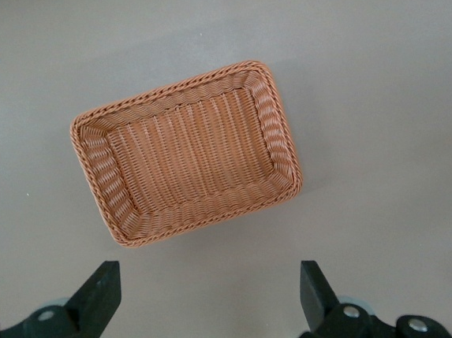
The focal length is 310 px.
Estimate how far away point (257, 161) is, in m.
0.57
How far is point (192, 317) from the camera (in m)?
0.61
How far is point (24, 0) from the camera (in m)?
0.51
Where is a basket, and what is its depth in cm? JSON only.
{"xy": [184, 156], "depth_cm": 56.1}
